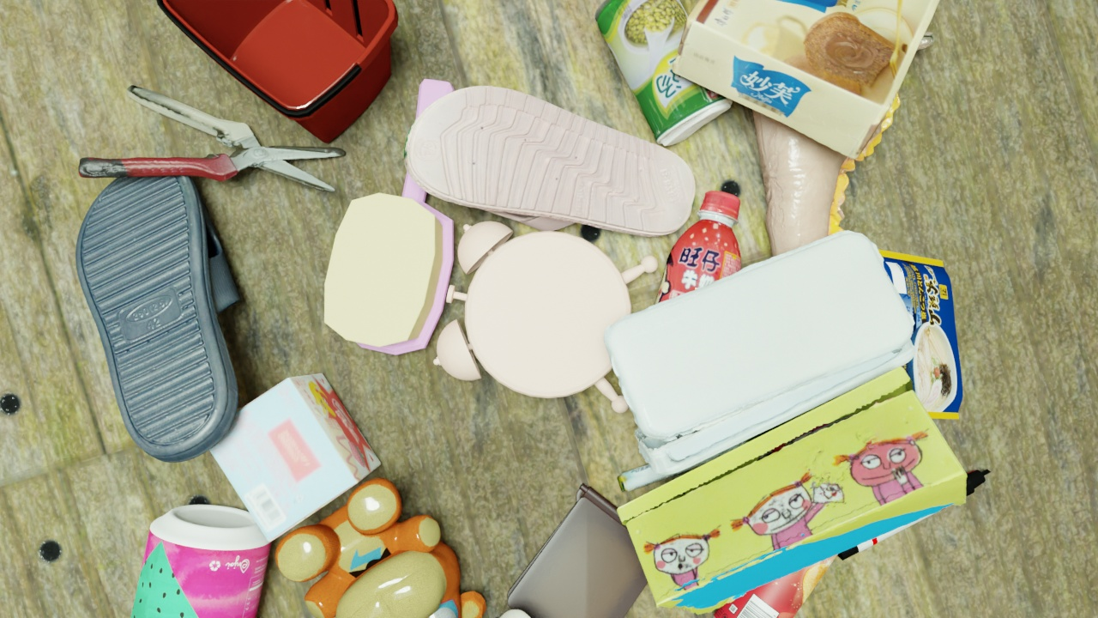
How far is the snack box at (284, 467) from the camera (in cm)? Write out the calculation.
Edge pixels: (234, 491), (349, 414)
Real size parallel to the image plane ≈ 10.6 cm
Apparent size = sqrt((349 - 234)^2 + (491 - 414)^2) = 138 px
Focal length ≈ 790 px
Distance = focal length * real size / apparent size = 790 * 10.6 / 138 = 60.7 cm
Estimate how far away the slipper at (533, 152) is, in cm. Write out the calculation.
Edge pixels: (411, 126), (692, 208)
Real size parallel to the image plane ≈ 23.7 cm
Apparent size = sqrt((692 - 411)^2 + (208 - 126)^2) = 293 px
Distance = focal length * real size / apparent size = 790 * 23.7 / 293 = 63.9 cm
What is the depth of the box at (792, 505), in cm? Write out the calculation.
Edge pixels: (640, 566), (939, 430)
Real size parallel to the image plane ≈ 23.7 cm
Apparent size = sqrt((939 - 640)^2 + (566 - 430)^2) = 328 px
Distance = focal length * real size / apparent size = 790 * 23.7 / 328 = 57.1 cm
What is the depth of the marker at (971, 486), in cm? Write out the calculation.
Edge pixels: (842, 560), (986, 469)
Real size parallel to the image plane ≈ 14.1 cm
Apparent size = sqrt((986 - 842)^2 + (560 - 469)^2) = 170 px
Distance = focal length * real size / apparent size = 790 * 14.1 / 170 = 65.5 cm
